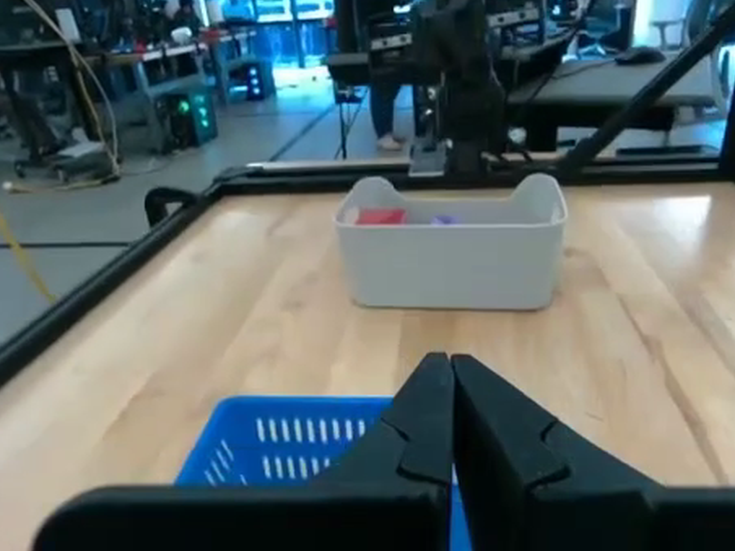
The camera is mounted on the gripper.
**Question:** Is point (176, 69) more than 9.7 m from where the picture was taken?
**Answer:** no

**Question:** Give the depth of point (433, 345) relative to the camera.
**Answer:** roughly 0.43 m

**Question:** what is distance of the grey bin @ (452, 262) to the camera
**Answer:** roughly 0.43 m

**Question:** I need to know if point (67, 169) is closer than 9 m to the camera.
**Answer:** yes

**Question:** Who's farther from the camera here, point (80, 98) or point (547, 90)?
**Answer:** point (80, 98)

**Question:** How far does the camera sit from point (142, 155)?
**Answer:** roughly 3.97 m

